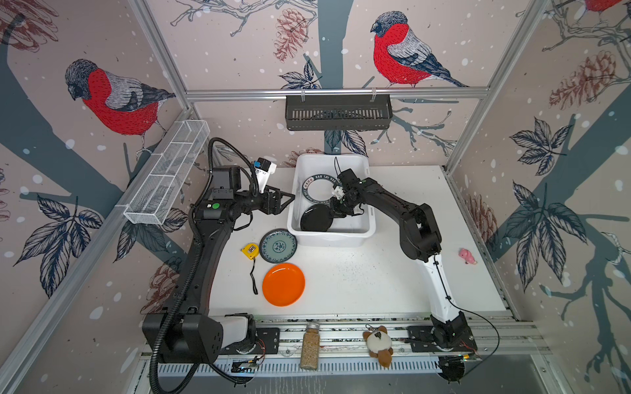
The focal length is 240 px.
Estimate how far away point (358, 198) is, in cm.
78.5
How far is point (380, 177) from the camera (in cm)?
120.3
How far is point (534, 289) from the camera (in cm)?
76.5
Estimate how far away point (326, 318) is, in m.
0.81
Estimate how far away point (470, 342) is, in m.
0.74
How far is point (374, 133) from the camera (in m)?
1.13
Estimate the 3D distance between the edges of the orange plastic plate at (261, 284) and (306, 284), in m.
0.16
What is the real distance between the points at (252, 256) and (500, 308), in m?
0.90
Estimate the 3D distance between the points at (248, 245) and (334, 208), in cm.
37.4
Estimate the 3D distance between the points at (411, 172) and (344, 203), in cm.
52.4
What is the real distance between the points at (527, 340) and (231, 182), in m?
1.01
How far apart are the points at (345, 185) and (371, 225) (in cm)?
17.2
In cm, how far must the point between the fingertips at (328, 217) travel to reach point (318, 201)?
10.2
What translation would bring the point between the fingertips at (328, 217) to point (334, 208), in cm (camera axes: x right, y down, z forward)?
1.9, -4.3, -10.3
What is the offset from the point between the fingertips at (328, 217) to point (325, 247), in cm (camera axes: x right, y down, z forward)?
-1.2, 11.3, -5.5
